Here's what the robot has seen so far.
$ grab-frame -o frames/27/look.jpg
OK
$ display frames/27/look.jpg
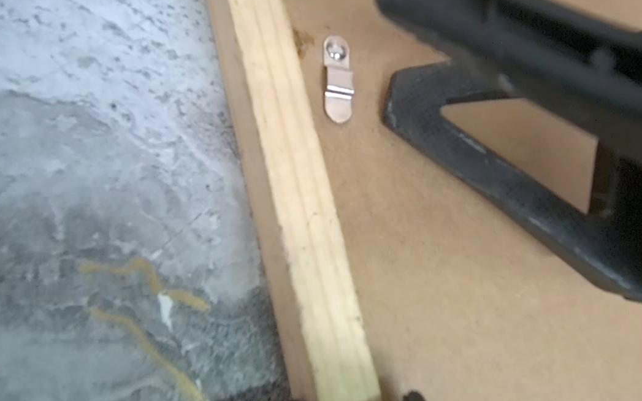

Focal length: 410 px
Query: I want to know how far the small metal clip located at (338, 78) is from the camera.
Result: About 11.4 cm
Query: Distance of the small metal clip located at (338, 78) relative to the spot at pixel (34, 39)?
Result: About 7.2 cm
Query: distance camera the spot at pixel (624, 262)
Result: About 9.8 cm
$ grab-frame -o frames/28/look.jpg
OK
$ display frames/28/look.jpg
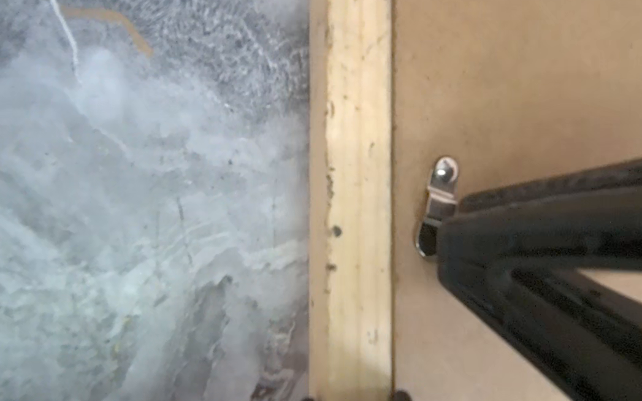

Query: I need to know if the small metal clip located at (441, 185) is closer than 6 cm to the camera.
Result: No
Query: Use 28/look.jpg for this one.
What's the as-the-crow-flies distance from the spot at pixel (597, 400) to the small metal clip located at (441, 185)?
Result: About 5.3 cm
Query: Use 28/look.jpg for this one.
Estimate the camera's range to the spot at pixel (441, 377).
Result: About 11.2 cm
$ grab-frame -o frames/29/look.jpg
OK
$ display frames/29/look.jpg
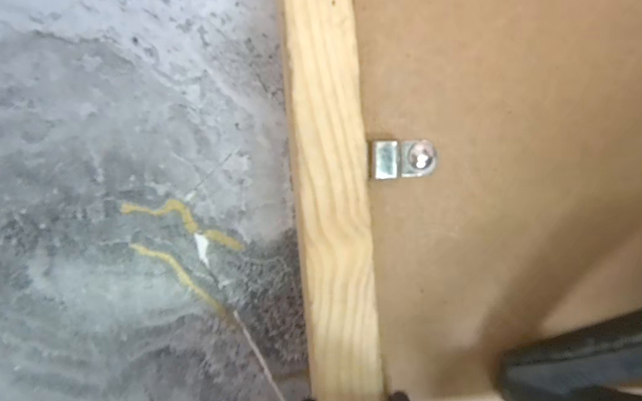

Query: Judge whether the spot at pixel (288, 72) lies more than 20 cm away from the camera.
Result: No
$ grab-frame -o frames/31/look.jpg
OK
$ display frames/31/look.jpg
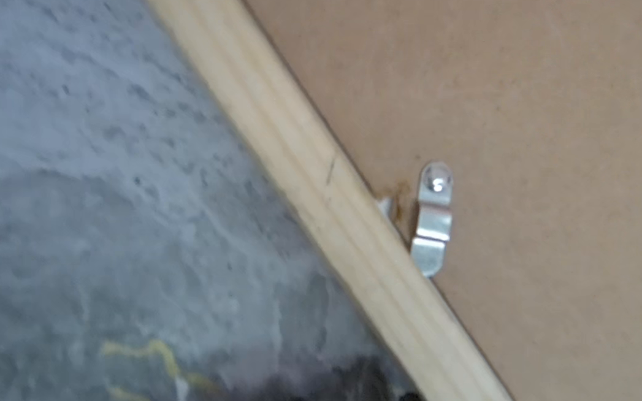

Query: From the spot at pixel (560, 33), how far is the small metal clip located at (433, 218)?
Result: About 5.7 cm
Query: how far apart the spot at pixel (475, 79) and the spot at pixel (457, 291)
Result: About 5.0 cm
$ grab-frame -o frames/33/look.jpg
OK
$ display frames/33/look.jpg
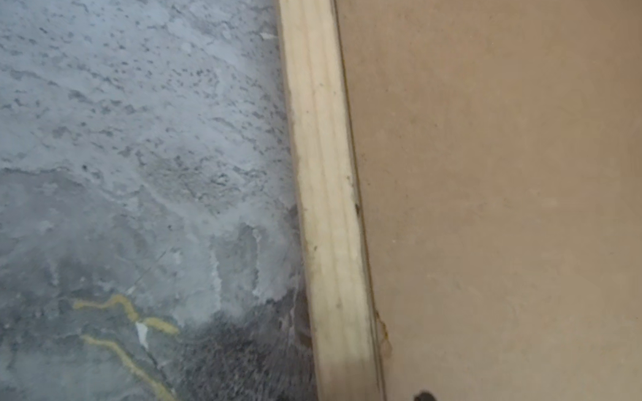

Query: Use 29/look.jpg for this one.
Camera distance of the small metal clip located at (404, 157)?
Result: About 10.2 cm
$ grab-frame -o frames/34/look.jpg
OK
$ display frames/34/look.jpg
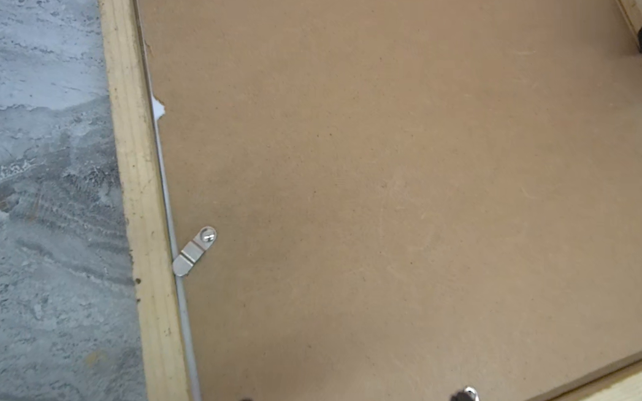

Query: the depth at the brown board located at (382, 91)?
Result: About 22.9 cm
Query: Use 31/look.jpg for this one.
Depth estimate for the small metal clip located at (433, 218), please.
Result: About 10.2 cm
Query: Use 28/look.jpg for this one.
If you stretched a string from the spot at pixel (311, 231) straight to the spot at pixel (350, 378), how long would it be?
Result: About 3.1 cm
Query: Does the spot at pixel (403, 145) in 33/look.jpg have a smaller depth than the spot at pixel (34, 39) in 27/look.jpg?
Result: No
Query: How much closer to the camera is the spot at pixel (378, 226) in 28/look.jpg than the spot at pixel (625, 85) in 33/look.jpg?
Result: 3.7 cm
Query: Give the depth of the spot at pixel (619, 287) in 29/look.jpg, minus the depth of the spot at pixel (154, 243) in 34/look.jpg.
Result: -7.7 cm
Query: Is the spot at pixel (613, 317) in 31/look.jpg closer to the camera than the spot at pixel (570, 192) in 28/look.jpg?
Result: No
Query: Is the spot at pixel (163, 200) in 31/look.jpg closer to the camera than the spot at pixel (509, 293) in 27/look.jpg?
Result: Yes
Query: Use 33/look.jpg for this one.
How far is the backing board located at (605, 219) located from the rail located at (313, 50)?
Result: About 10.4 cm
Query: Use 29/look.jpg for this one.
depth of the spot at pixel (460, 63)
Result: About 10.2 cm
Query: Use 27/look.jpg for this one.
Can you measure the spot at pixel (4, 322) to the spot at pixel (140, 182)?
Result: About 3.6 cm
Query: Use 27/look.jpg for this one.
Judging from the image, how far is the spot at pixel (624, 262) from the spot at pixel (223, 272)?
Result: About 10.0 cm
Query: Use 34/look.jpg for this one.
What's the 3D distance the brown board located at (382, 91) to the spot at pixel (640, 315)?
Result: About 17.9 cm
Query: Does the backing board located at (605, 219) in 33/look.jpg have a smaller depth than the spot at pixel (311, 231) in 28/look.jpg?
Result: No
